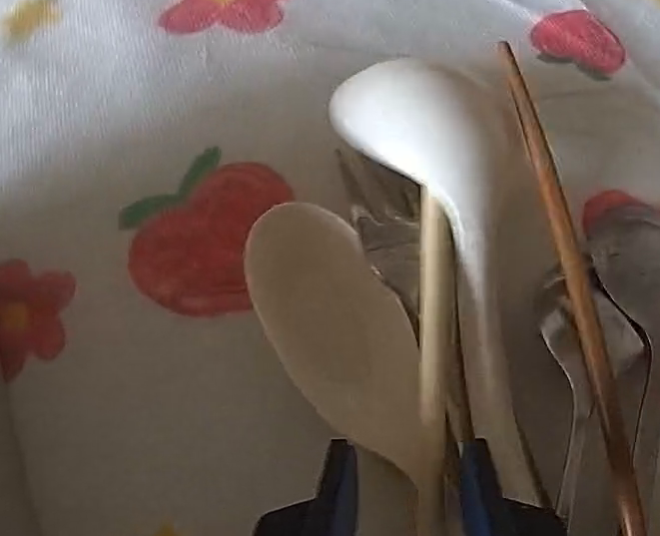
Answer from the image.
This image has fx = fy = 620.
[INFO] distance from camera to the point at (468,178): 14.0 cm
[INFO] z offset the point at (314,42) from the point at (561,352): 5.6 cm
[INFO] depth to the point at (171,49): 20.1 cm
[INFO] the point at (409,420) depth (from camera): 13.3 cm
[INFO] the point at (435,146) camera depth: 14.4 cm
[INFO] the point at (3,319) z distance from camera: 15.7 cm
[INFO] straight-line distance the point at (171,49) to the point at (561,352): 16.1 cm
